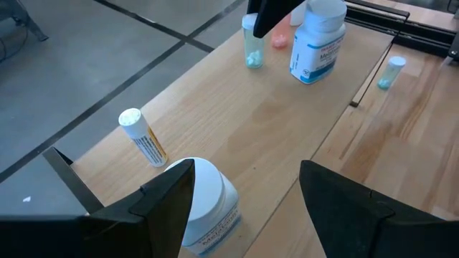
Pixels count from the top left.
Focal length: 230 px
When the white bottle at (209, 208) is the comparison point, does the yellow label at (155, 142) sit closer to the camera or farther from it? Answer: Farther
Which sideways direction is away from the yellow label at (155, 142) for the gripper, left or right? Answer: Right
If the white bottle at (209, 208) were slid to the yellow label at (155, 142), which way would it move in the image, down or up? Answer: Up
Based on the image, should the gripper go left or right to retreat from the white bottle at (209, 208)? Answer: Right
